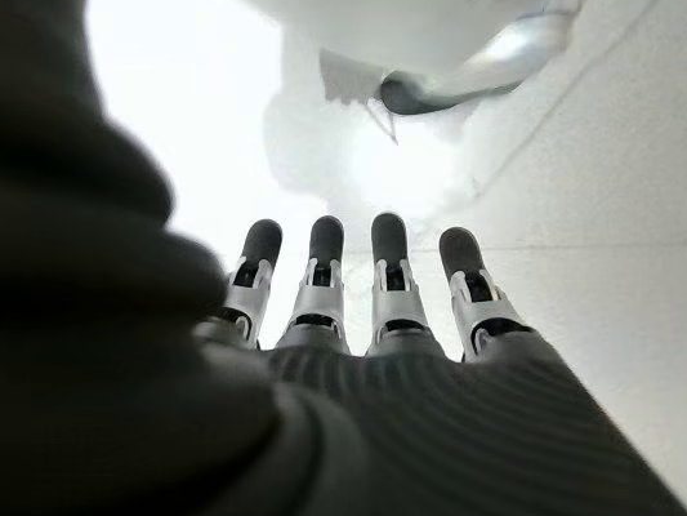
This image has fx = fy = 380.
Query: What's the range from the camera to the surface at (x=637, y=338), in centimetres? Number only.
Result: 39.8
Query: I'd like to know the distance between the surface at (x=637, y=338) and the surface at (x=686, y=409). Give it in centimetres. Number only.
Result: 10.8
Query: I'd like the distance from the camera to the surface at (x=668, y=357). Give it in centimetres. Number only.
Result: 40.3
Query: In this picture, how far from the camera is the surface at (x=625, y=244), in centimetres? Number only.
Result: 36.6
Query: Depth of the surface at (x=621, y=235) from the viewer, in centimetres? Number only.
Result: 36.3
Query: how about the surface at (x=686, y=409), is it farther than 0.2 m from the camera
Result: yes
